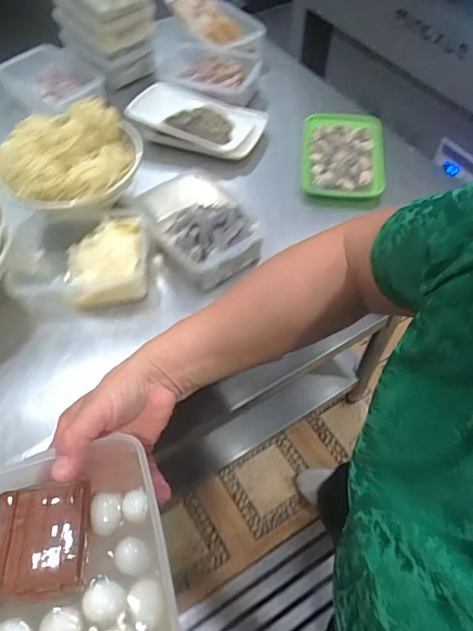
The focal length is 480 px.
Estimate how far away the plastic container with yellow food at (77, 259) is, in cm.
67.5
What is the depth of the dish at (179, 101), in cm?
86.6
